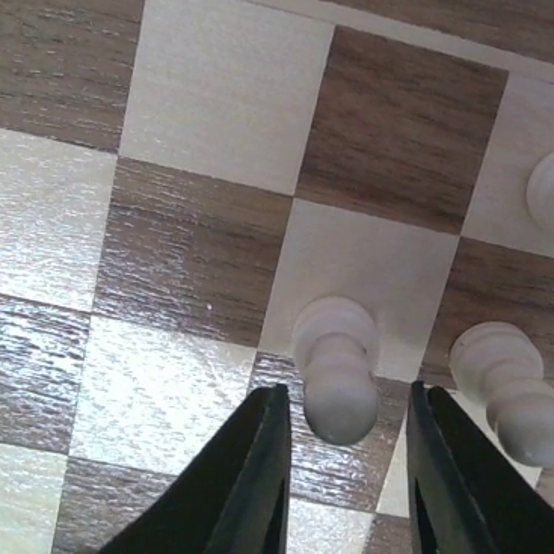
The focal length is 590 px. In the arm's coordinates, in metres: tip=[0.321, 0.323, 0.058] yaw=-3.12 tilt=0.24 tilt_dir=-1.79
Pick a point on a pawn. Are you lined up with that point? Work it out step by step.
Pawn: pixel (494, 360)
Spot straight below the gripper: (348, 420)
Error right in the picture ≈ 0.026 m
Error up in the picture ≈ 0.006 m
Picture right, in the arm's axes = (cos(yaw), sin(yaw)) = (cos(-3.12), sin(-3.12)) = (-1.000, -0.022)
Picture up, in the arm's axes = (-sin(yaw), cos(yaw)) = (0.022, -1.000)
Move = error right · picture right + error up · picture up = 0.026 · (-1.000, -0.022) + 0.006 · (0.022, -1.000) = (-0.026, -0.007) m
New position = tip + move = (0.321, 0.323) + (-0.026, -0.007) = (0.295, 0.316) m
Length of the move = √((-0.026)² + (-0.007)²) = 0.027 m
Lined up (within 0.02 m)? 0.027 ≥ 0.02, so no
